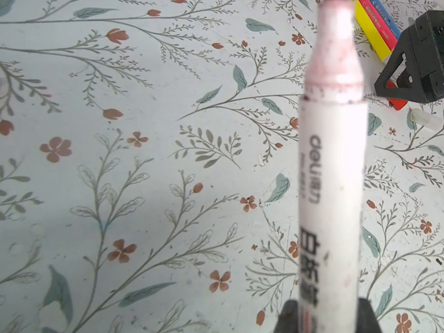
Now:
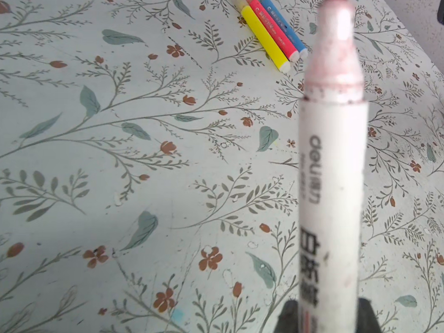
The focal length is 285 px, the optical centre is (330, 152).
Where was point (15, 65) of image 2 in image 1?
[190, 45]
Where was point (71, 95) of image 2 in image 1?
[227, 71]
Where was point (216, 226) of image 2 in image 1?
hidden
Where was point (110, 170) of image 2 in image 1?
[255, 136]
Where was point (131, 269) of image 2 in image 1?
[272, 218]
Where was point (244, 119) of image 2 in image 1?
hidden
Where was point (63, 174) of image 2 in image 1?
[224, 134]
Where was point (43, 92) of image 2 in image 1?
[209, 68]
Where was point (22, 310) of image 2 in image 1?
[203, 234]
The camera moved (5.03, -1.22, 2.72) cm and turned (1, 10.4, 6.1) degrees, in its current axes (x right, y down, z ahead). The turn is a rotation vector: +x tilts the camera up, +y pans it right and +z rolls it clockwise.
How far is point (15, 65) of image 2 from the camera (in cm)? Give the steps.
In image 1: (190, 45)
Lens distortion: small, but non-square pixels can throw off triangulation
Estimated depth ≈ 21.4 cm
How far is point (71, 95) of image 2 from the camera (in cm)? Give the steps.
In image 1: (227, 71)
Lens distortion: small, but non-square pixels can throw off triangulation
Estimated depth ≈ 22.2 cm
